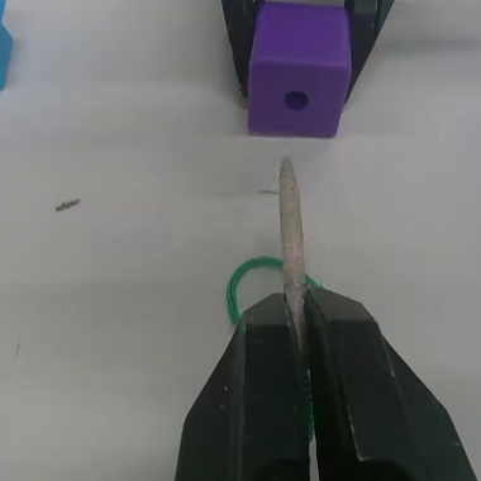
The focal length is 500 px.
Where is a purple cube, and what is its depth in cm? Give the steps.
Position in the image: (299, 76)
Endpoints: (295, 135), (305, 5)
Size in pixels = √((305 - 295)² + (135 - 5)²) = 130 px
Actual size ≈ 3.9 cm
Depth = focal length × actual size / size in pixels = 500 × 3.9 / 130 = 15.0 cm
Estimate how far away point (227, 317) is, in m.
0.130
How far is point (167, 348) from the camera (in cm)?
12.6
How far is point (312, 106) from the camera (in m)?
0.151
